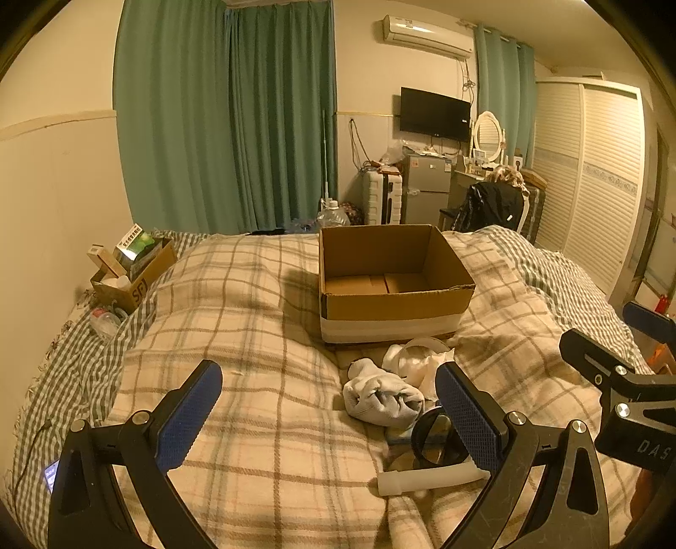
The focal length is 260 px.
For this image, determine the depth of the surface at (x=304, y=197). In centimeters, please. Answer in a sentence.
The distance between the lens and the surface at (x=304, y=197) is 236.9 centimeters.

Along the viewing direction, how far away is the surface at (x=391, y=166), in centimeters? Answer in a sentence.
The distance from the camera to the surface at (x=391, y=166) is 197.6 centimeters.

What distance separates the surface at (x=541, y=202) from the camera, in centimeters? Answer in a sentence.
Seen from the camera, the surface at (x=541, y=202) lies at a depth of 190.1 centimeters.

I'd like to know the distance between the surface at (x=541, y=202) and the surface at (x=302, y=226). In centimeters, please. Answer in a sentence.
The surface at (x=541, y=202) and the surface at (x=302, y=226) are 245.6 centimeters apart.

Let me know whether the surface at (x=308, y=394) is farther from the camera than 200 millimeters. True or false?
true

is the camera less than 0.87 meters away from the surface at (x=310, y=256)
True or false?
true

